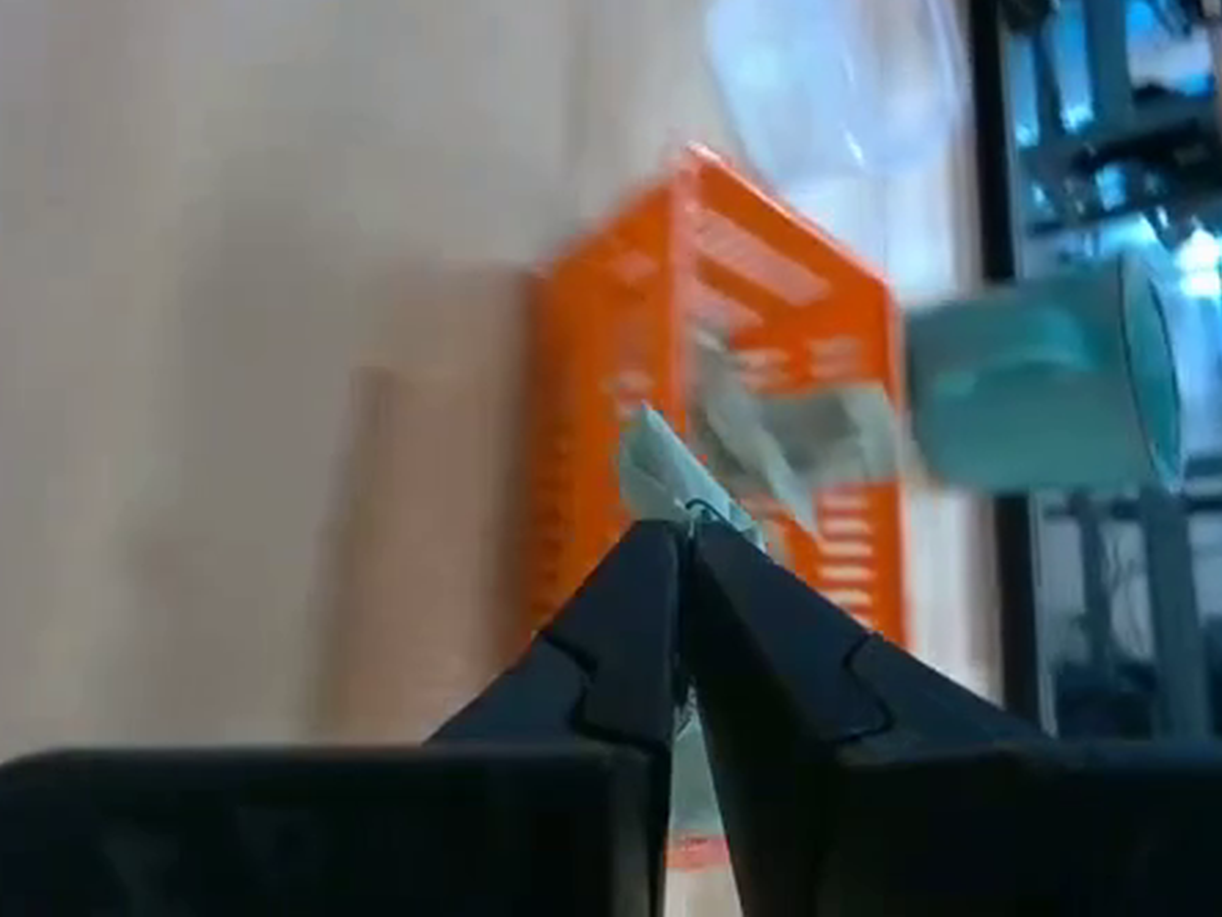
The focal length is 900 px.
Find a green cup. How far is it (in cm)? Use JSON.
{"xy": [1044, 395], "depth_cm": 37.5}
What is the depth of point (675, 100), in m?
0.303
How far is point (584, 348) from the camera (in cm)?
21.4
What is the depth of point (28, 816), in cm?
3.6
